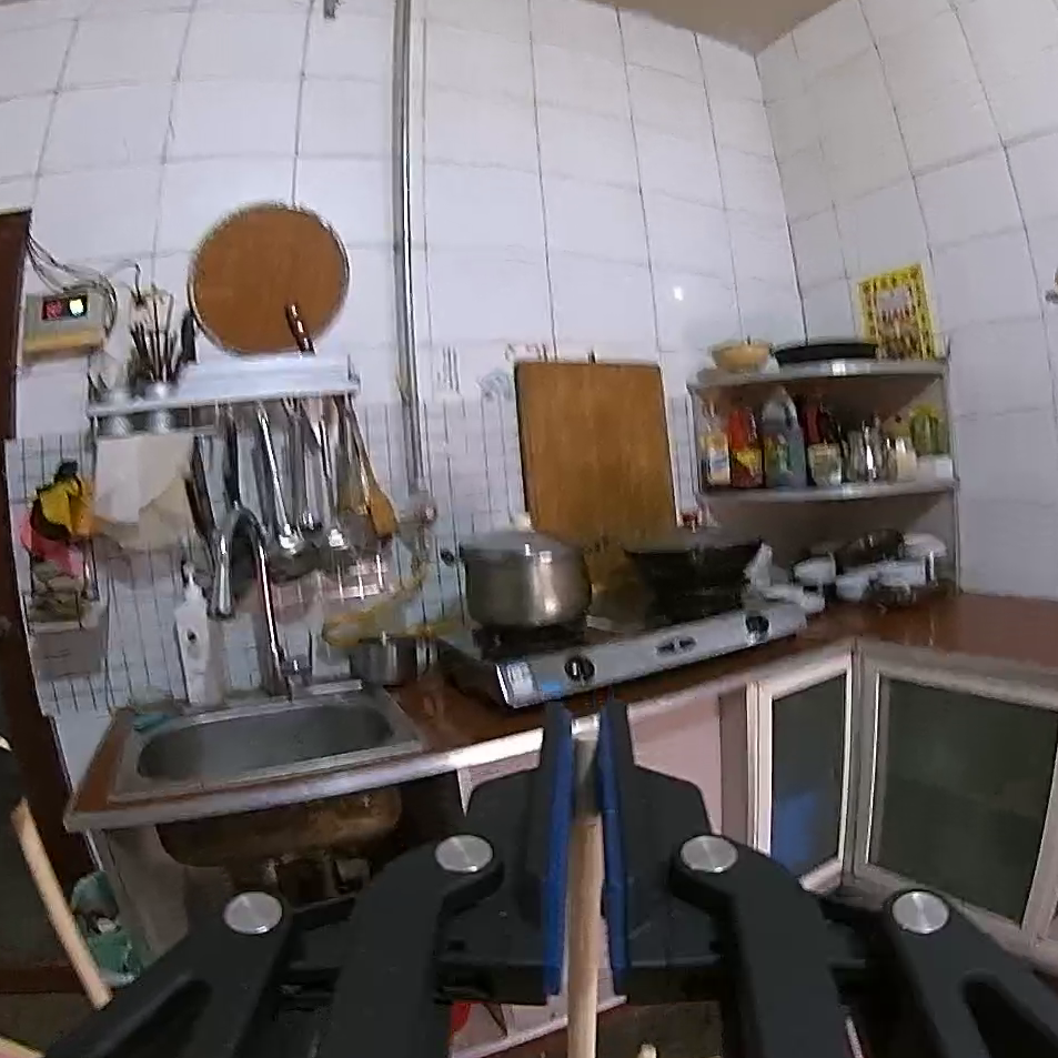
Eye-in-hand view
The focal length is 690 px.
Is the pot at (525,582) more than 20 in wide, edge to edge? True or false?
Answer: False
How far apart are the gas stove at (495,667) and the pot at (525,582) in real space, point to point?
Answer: 8 in
